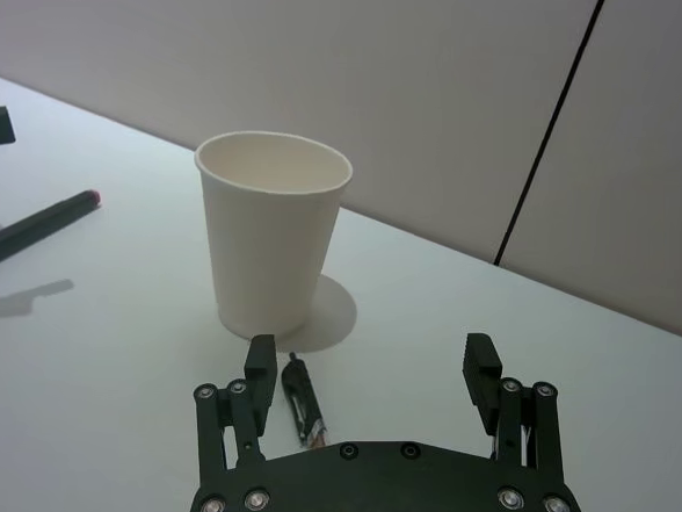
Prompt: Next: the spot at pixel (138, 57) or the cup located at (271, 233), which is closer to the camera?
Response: The closer one is the cup located at (271, 233).

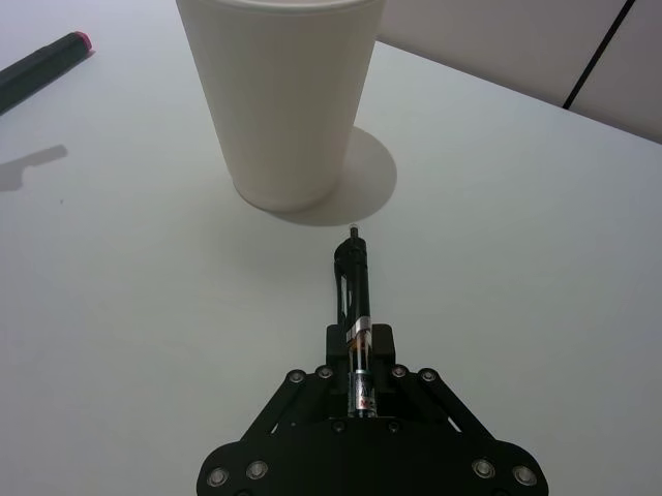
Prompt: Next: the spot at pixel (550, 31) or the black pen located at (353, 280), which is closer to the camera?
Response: The closer one is the black pen located at (353, 280).

